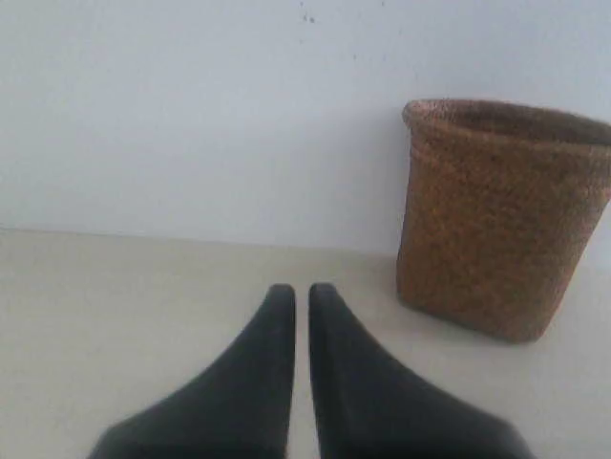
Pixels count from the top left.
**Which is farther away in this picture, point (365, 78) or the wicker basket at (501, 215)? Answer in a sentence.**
I'd go with point (365, 78).

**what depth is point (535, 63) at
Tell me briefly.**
About 61.9 centimeters.

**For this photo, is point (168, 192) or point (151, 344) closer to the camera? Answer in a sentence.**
The closer one is point (151, 344).

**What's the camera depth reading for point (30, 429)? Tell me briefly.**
Maybe 36.2 centimeters.

